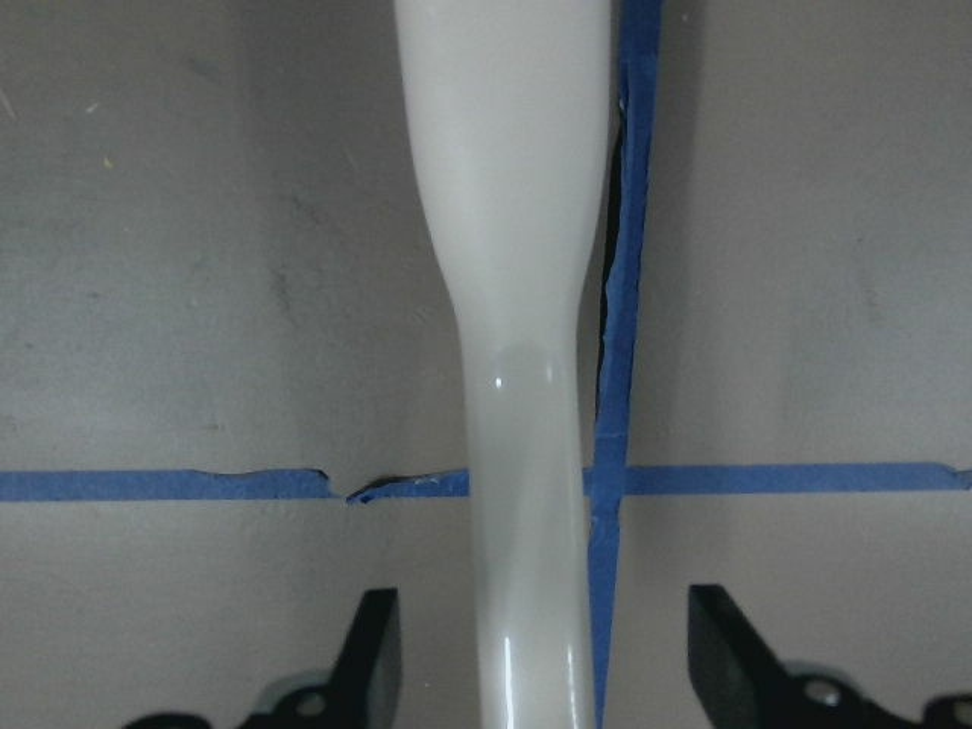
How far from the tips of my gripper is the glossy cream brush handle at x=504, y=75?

11.5 centimetres

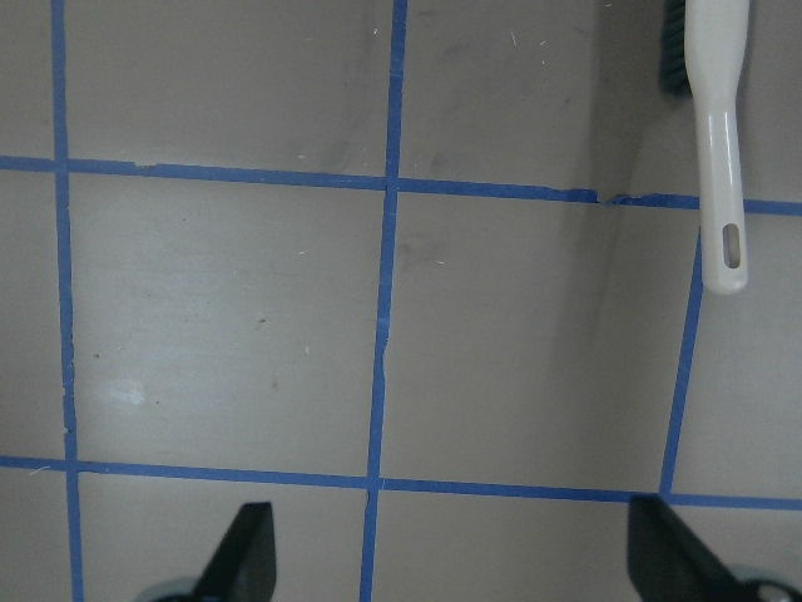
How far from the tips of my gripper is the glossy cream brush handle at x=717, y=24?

35.3 centimetres

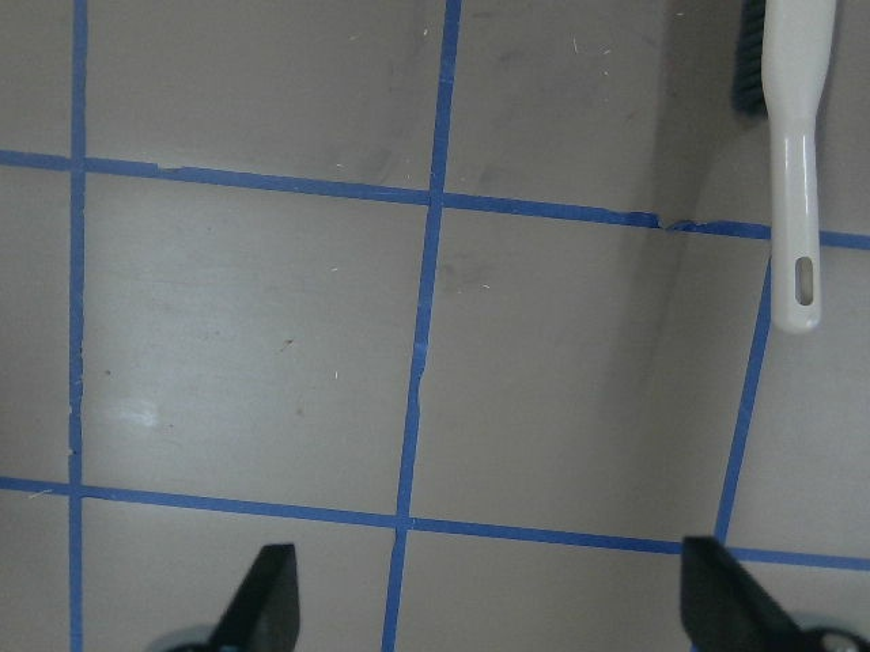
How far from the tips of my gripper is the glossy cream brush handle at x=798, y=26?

35.6 centimetres

